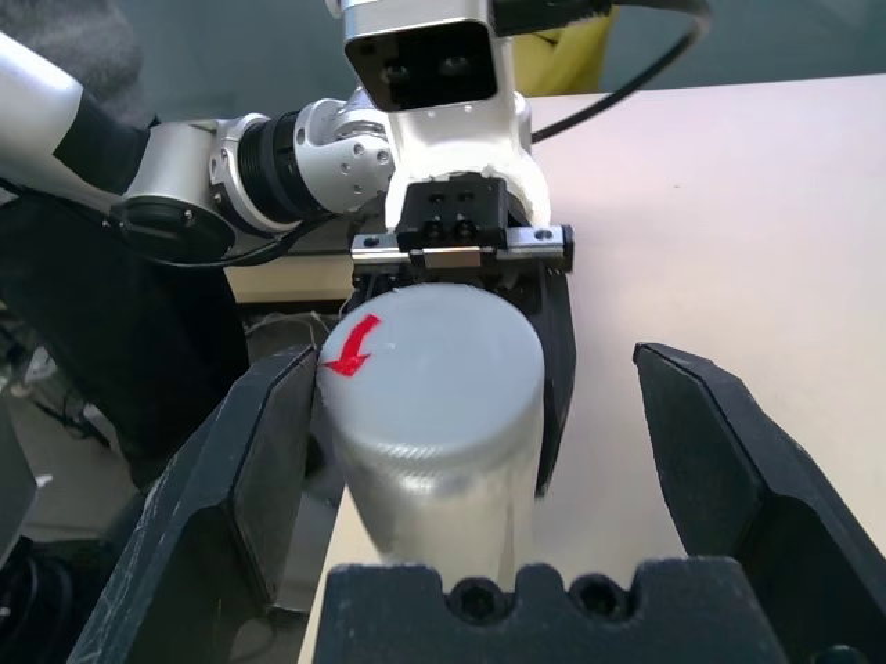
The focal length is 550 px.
Before I do anything, I need to know how wide the grey cap is. No need to be exact. Use a full sentence. Answer: The real-world width of the grey cap is close to 2 inches.
Find the distance between the grey cap and the camera. No need to be exact. Use a full sentence. Answer: The depth of the grey cap is 5 inches.
